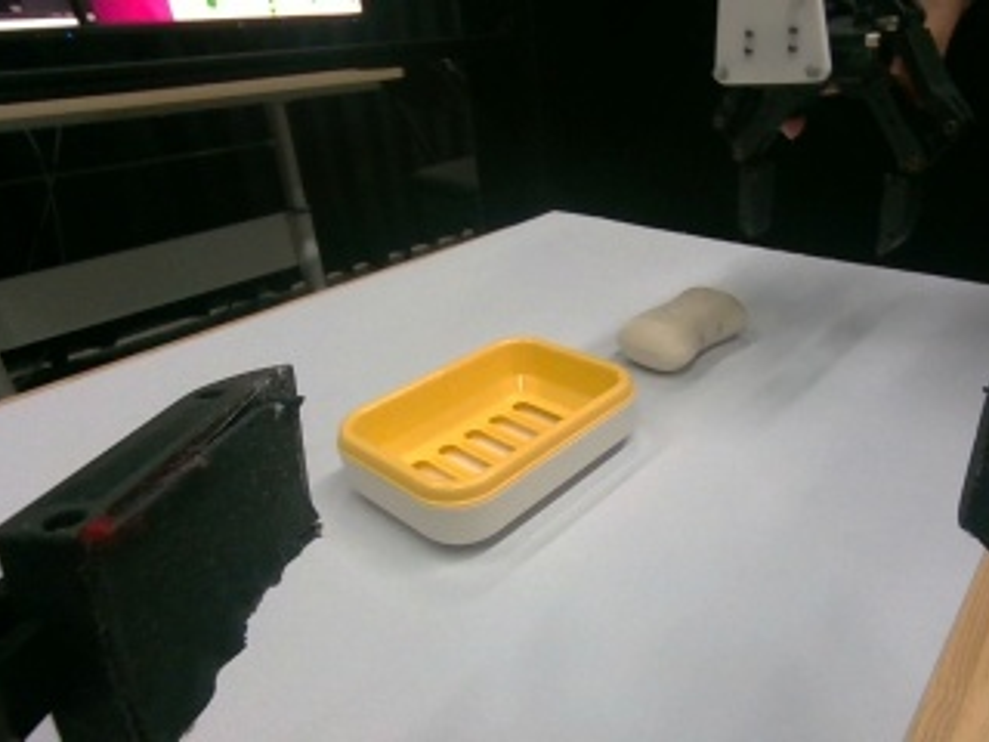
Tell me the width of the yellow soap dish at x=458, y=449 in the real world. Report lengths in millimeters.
I'd say 135 millimeters.
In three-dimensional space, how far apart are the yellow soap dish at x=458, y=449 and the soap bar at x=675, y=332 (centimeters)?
Close to 14.9 centimeters.
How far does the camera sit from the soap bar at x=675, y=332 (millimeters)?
Somewhere near 401 millimeters.
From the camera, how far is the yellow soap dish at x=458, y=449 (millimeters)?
Maybe 333 millimeters.
